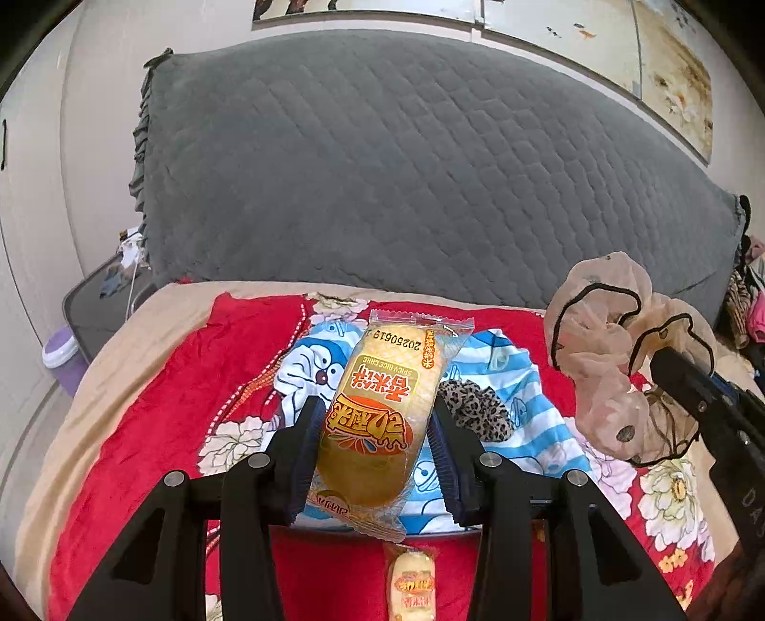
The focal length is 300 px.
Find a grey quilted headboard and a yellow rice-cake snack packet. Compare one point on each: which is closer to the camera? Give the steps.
Grey quilted headboard: at (370, 158), depth ≈ 49.8 cm
Yellow rice-cake snack packet: at (376, 423), depth ≈ 10.5 cm
Comparison: 10.5 < 49.8
Closer to the camera: yellow rice-cake snack packet
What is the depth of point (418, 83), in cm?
42.4
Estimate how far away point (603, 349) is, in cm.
9.5
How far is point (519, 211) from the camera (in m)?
0.535
